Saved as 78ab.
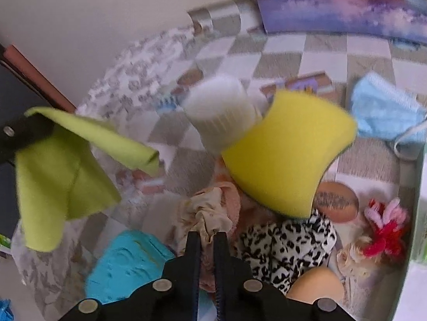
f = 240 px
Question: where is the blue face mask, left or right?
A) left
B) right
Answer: B

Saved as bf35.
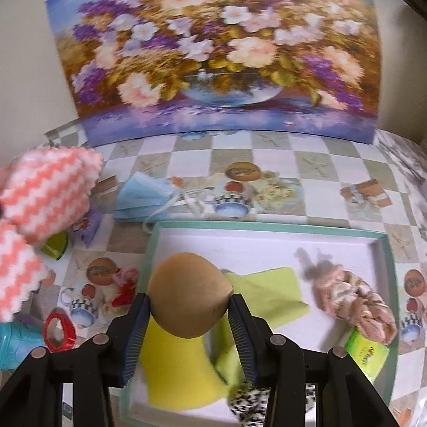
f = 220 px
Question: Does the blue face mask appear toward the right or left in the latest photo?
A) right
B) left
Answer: B

